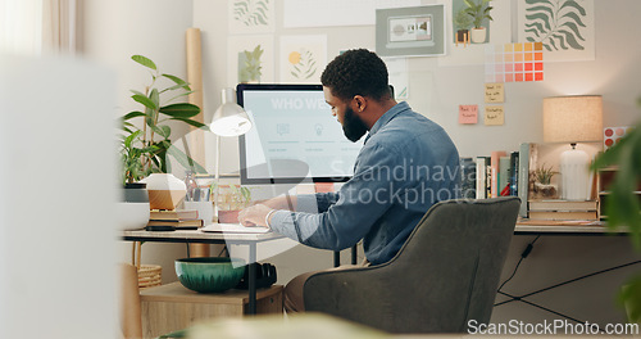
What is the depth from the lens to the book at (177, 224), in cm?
222.3
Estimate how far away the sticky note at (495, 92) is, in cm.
341.4
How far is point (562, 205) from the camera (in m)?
2.93
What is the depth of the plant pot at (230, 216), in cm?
225.4
